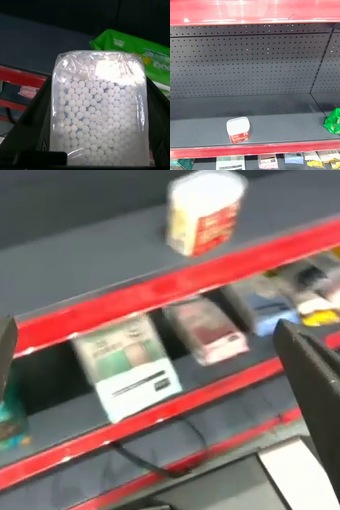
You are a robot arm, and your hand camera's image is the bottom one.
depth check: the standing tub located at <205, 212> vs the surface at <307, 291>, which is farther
the surface at <307, 291>
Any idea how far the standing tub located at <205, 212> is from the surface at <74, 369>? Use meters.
around 0.530 meters
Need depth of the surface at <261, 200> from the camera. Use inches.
around 21.2 inches
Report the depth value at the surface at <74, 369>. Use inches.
around 31.1 inches
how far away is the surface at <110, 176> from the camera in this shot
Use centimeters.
around 56.8 centimeters
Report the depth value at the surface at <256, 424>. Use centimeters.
around 116.9 centimeters
